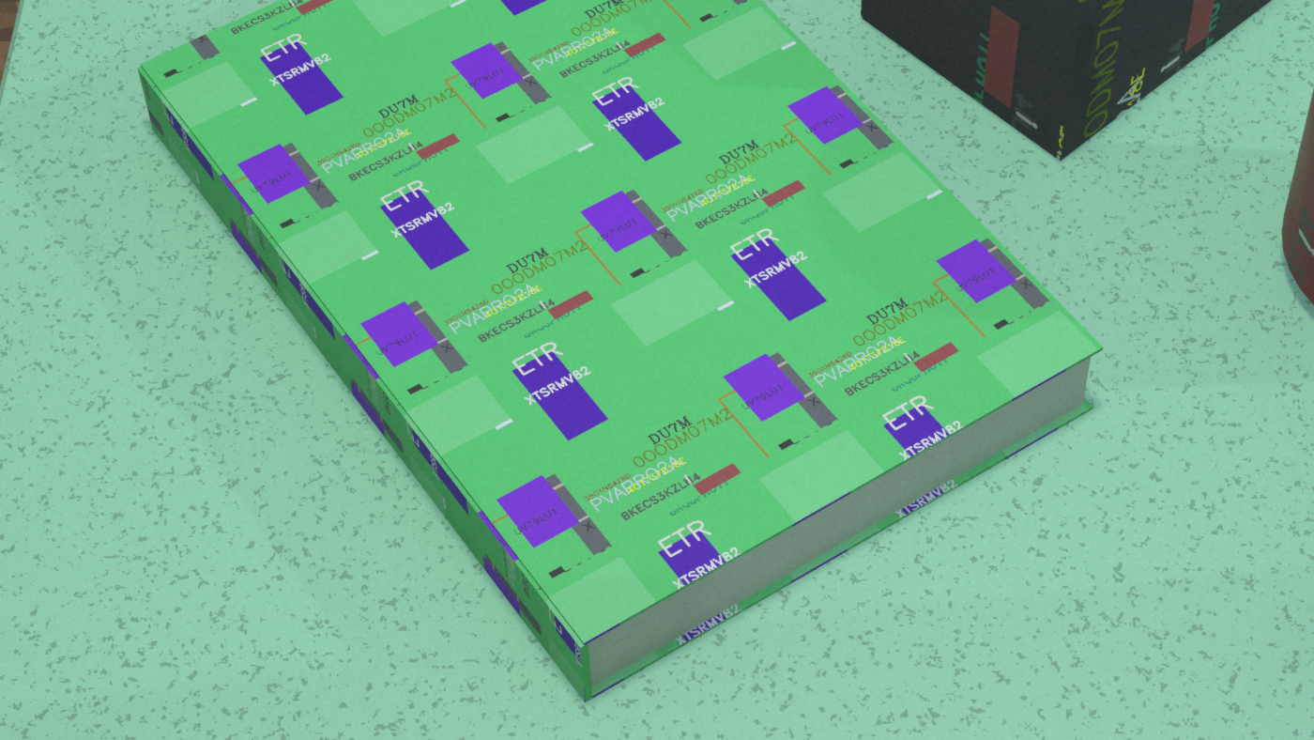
The straight-line distance between the book near (620,290) and pixel (769,144) is 0.058 m.
The straight-line distance between pixel (526,555) and pixel (924,418) is 0.096 m.
The straight-line distance between pixel (579,384) and pixel (444,208) is 0.064 m.
The straight-line distance between pixel (778,384) and pixel (952,254) is 0.057 m.
Looking through the camera, pixel (579,384) is about 0.632 m away.
The estimated depth of pixel (769,144) from the camera is 0.676 m.
The estimated depth of the book near (620,290) from the camera is 0.649 m.
The range from the camera to pixel (952,254) is 0.653 m.
